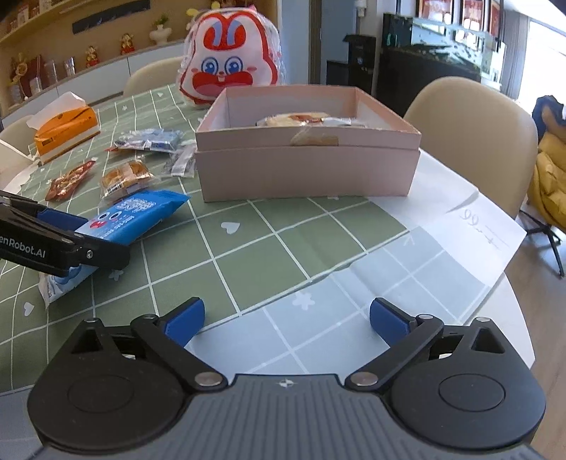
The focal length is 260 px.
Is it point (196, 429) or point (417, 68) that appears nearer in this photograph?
point (196, 429)

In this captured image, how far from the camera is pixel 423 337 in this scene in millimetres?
71

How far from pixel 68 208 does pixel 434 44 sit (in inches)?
96.01

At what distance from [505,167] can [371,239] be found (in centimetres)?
49.2

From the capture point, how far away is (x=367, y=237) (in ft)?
0.654

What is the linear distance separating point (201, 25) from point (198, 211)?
426mm

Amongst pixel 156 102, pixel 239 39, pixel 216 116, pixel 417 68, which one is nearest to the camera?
pixel 216 116

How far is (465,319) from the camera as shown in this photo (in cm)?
14.4

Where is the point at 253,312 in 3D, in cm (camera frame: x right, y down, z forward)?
(-2.0, 4.5, 15.5)

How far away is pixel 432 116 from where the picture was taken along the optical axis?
56.6cm

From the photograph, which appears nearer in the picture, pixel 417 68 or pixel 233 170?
pixel 233 170

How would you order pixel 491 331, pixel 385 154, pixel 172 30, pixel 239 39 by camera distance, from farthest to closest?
pixel 172 30
pixel 239 39
pixel 385 154
pixel 491 331

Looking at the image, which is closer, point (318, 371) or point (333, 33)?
point (318, 371)

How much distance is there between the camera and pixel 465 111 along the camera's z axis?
48.5 centimetres

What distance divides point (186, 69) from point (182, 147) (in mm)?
264

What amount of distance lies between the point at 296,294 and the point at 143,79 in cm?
100.6

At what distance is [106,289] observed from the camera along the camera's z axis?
0.531ft

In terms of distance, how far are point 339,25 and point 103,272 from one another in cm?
324.0

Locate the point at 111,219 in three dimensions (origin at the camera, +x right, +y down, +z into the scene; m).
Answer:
(-0.142, -0.016, 0.181)

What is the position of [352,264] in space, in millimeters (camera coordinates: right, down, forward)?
(47, 18, 181)

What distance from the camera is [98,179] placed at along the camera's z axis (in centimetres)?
28.3

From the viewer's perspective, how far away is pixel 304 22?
2.350 meters

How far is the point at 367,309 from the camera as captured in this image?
156mm
